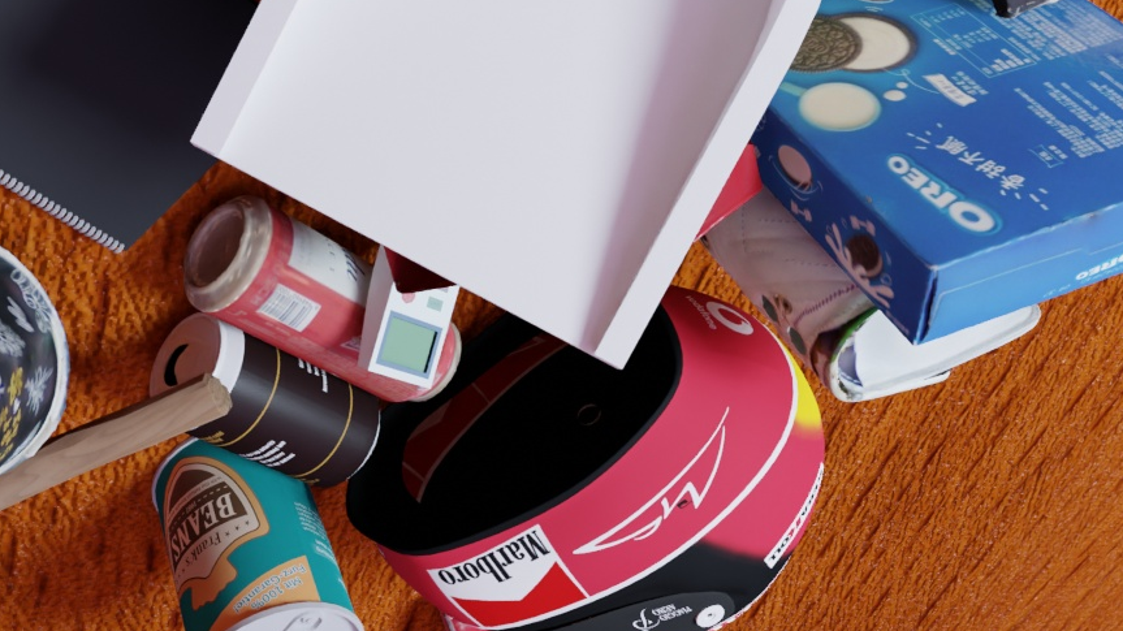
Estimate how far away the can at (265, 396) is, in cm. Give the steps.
Opposite edges: (156, 354), (369, 457)
Actual span ≈ 13.8 cm
Span in pixels = √((369 − 156)² + (457 − 354)²) = 237 px
Focal length ≈ 1190 px
Distance from the camera = focal length × actual span ÷ span in pixels = 1190 × 13.8 ÷ 237 = 69.3 cm
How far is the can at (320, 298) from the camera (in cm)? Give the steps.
Opposite edges: (190, 237), (455, 364)
Actual span ≈ 16.5 cm
Span in pixels = √((455 − 190)² + (364 − 237)²) = 294 px
Distance from the camera = focal length × actual span ÷ span in pixels = 1190 × 16.5 ÷ 294 = 66.8 cm
